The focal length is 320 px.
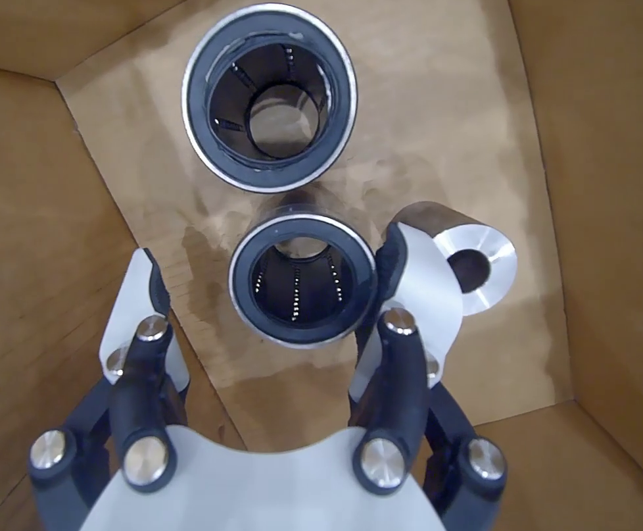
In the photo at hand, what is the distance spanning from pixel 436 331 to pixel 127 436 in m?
0.077

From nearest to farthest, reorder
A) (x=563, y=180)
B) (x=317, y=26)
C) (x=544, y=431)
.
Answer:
(x=317, y=26)
(x=563, y=180)
(x=544, y=431)

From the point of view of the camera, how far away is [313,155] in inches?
3.50

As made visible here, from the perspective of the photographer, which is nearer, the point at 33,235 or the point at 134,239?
the point at 33,235

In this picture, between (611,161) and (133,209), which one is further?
(133,209)

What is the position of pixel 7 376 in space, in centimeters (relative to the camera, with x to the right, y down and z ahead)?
(-9.8, 3.6, 8.4)

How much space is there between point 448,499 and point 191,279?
154 millimetres

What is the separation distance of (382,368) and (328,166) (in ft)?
0.182

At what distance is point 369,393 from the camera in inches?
3.13

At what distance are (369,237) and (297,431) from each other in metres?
0.145

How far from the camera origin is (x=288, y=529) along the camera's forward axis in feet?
0.170

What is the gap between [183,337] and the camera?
18.8 centimetres

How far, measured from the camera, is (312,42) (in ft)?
0.257

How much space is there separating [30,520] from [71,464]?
0.048 m

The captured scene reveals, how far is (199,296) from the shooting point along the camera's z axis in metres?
0.181

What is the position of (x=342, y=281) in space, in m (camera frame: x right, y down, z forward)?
(0.007, 0.006, 0.117)

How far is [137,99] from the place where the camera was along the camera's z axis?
0.457 feet

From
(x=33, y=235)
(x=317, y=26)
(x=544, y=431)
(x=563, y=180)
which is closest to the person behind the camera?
(x=317, y=26)

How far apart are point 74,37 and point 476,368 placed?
0.271 meters

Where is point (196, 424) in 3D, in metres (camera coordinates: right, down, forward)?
(-0.071, 0.090, 0.174)

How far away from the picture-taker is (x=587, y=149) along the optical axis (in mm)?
130

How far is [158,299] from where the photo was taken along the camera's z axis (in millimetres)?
90
